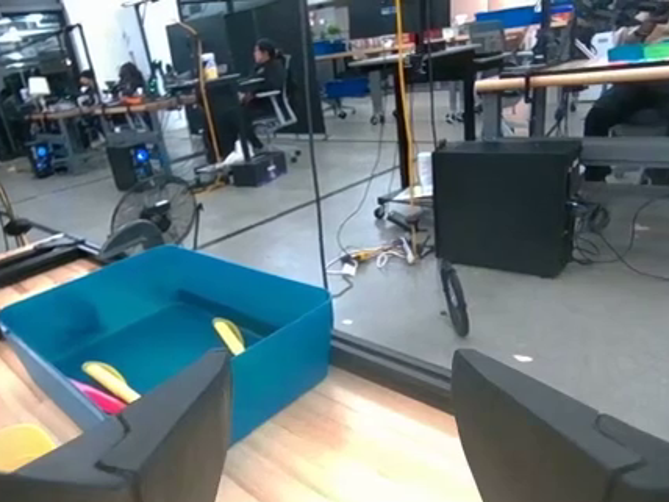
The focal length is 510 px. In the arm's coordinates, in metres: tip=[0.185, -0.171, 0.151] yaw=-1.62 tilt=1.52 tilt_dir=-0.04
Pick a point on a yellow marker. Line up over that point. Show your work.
Yellow marker: pixel (99, 369)
Going straight down, the gripper lands: below the image
Offset right in the image ≈ -0.201 m
Offset up in the image ≈ 0.272 m
Image right, in the arm's axes = (cos(yaw), sin(yaw)) = (cos(-1.62), sin(-1.62)) = (-0.049, -0.999)
Image up, in the arm's axes = (-sin(yaw), cos(yaw)) = (0.999, -0.049)
Move = offset right × image right + offset up × image up = -0.201 × (-0.049, -0.999) + 0.272 × (0.999, -0.049) = (0.282, 0.187) m
Target = tip + move = (0.185, -0.171) + (0.282, 0.187) = (0.467, 0.016) m
Length of the move = √(0.282² + 0.187²) = 0.338 m
Lined up before moving (within 0.02 m)? 0.338 ≥ 0.02, so no
